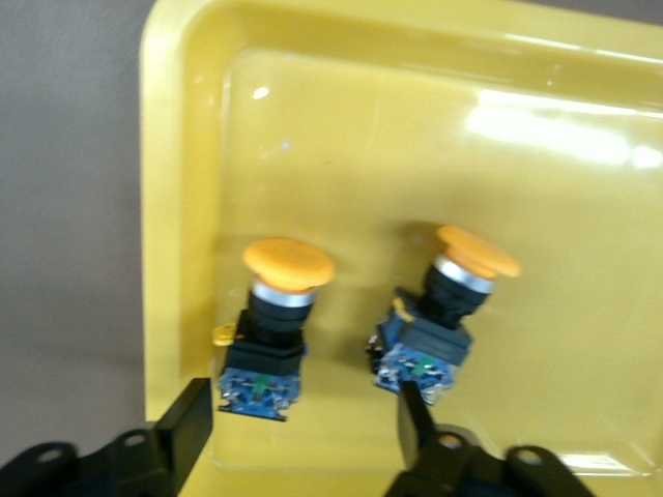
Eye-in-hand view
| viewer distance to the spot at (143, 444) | 10.9 cm |
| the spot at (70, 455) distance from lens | 10.4 cm |
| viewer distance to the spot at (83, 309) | 19.2 cm |
